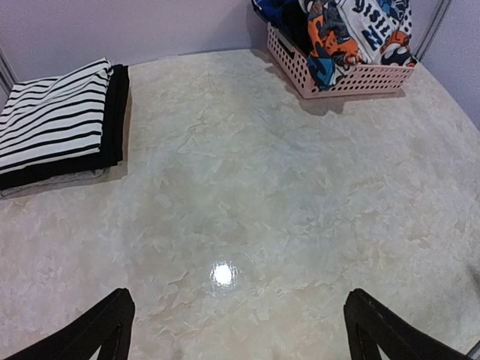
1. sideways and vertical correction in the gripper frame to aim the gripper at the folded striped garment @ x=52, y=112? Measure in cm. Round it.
Left by 26 centimeters, then up by 5 centimeters.
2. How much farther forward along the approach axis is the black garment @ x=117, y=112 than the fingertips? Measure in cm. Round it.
28 centimeters.
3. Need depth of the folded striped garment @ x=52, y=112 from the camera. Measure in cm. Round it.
29 centimeters.
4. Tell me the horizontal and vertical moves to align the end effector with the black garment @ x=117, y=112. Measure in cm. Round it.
Left by 18 centimeters, then up by 3 centimeters.
